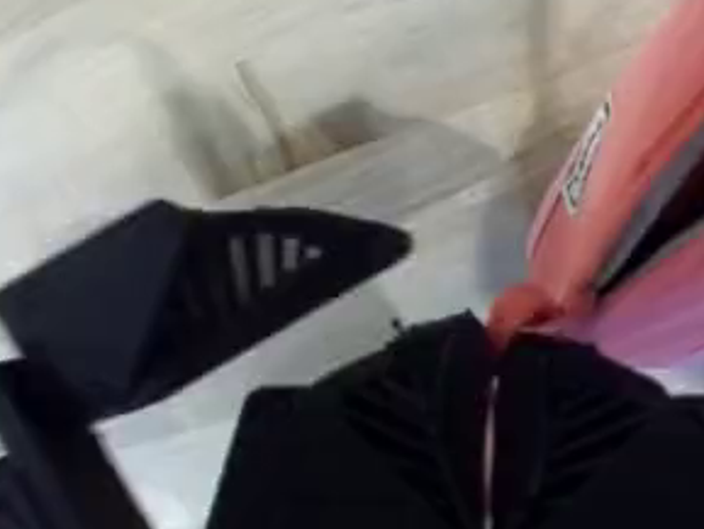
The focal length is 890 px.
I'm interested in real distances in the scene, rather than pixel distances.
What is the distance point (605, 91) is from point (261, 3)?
0.432ft

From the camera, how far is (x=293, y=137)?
0.35 meters

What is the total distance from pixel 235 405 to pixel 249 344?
0.17m

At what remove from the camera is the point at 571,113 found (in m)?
0.30

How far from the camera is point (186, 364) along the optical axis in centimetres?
23.4

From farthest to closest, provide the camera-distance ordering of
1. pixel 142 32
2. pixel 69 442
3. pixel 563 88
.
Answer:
pixel 142 32, pixel 563 88, pixel 69 442

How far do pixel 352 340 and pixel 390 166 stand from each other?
0.08 m

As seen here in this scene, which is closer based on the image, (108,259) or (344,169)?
(108,259)

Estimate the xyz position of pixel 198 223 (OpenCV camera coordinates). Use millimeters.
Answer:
(-38, -10, 233)

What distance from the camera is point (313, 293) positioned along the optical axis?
24.1cm

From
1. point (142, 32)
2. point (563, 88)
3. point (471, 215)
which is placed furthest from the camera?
point (142, 32)

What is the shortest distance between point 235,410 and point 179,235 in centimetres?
19.0

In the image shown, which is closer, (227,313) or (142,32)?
(227,313)

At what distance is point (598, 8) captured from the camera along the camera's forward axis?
29.1cm

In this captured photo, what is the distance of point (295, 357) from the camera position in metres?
0.38

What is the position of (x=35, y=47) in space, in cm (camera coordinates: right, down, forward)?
(-12.7, -8.8, 38.7)

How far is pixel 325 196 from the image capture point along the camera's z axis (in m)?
0.35

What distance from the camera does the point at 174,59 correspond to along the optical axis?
0.36 m

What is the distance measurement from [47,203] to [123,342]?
0.20m

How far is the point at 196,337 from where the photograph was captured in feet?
0.77

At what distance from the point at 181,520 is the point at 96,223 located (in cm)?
14.7

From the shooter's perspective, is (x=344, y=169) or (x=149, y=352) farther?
(x=344, y=169)

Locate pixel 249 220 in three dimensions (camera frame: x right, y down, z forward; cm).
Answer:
(-2.6, -1.1, 24.1)
